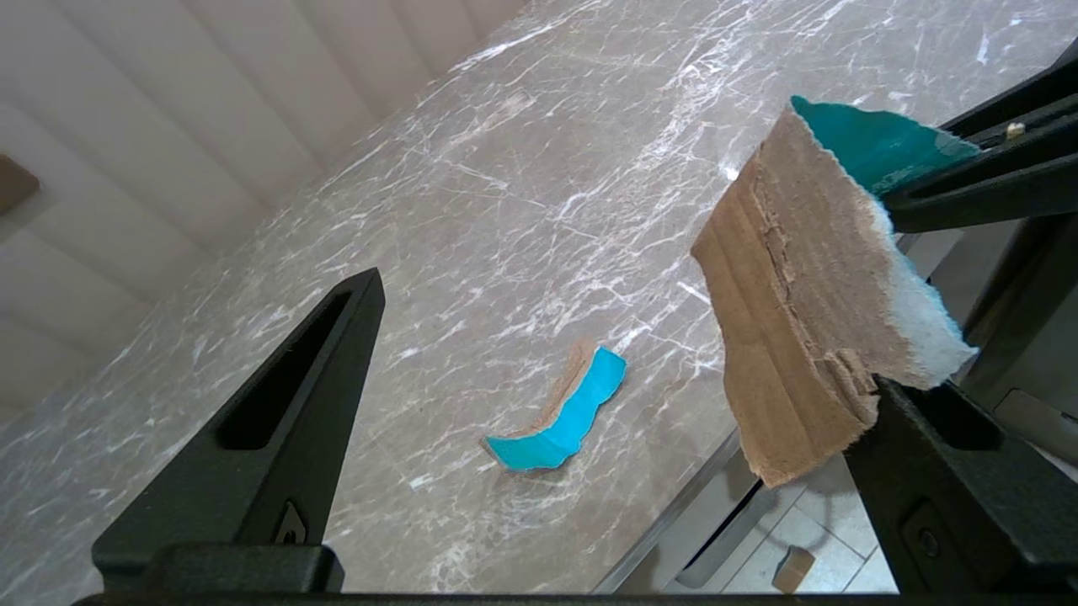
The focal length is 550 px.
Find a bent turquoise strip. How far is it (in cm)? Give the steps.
Location: (567, 415)
Edges: (507, 469), (621, 357)
Span in the image = √((621 - 507)² + (469 - 357)²) = 160 px
Real span ≈ 9.9 cm
Depth = focal length · real span / span in the image = 550 · 9.9 / 160 = 34.0 cm
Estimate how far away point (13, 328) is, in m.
0.50
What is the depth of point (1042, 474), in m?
0.07
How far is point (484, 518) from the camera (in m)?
0.33
